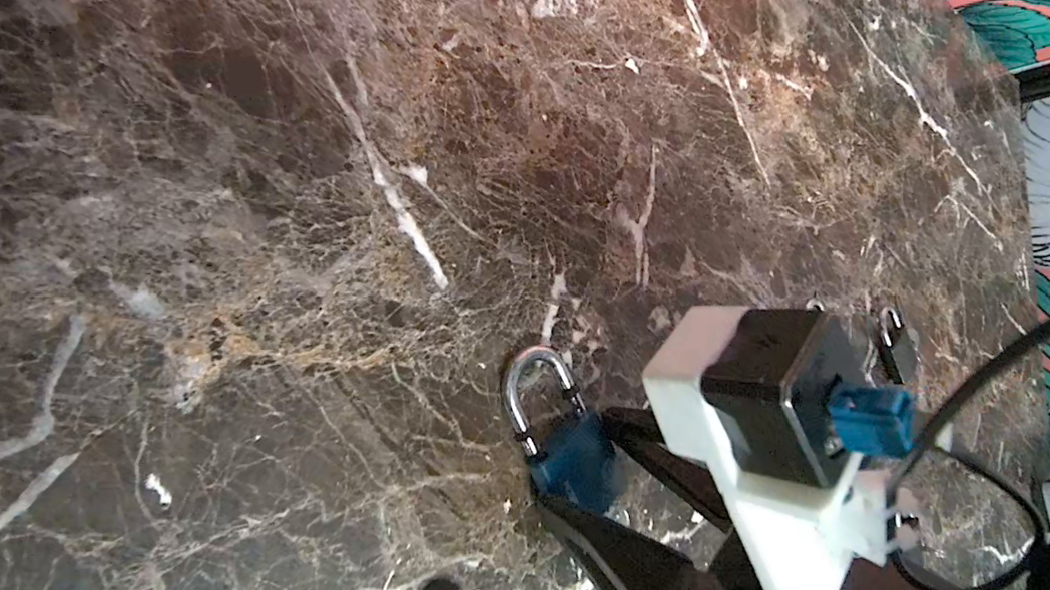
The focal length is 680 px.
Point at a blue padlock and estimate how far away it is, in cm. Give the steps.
Location: (577, 464)
Endpoints: (524, 452), (598, 414)
Size in pixels = sqrt((598 - 524)**2 + (452 - 414)**2) = 83 px
True size ~ 3.5 cm
Distance = focal length * true size / size in pixels = 680 * 3.5 / 83 = 28.7 cm
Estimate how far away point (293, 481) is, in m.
0.214
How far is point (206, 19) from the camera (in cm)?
21.7
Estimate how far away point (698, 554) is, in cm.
33.0
